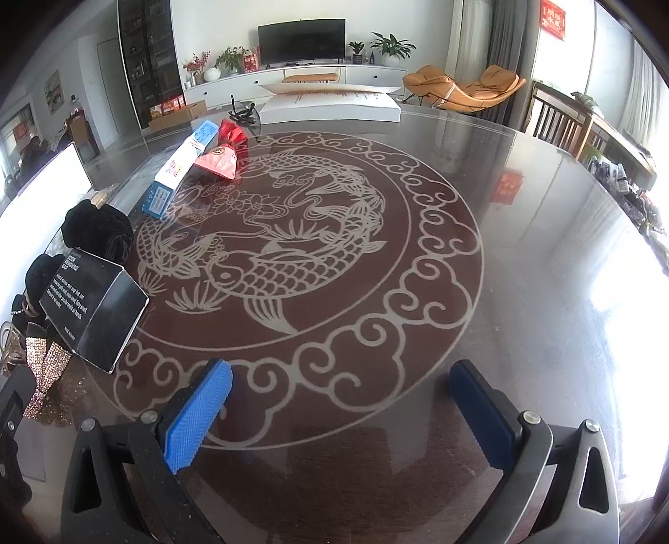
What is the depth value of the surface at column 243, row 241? 170 millimetres
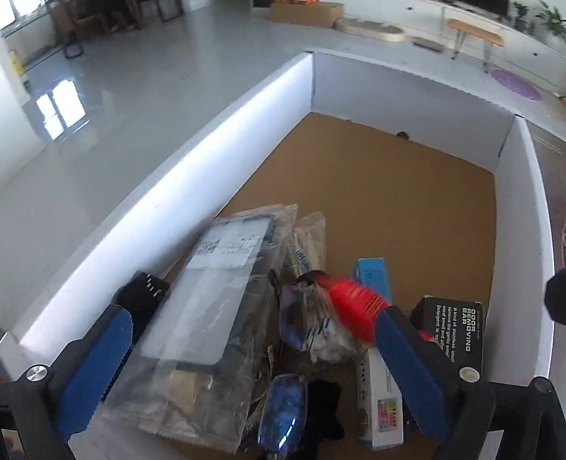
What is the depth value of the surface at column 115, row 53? 2625 millimetres
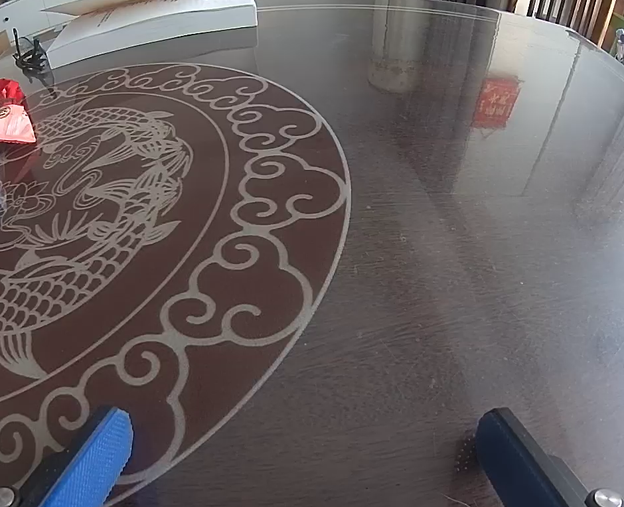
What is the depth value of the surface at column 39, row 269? 151 millimetres
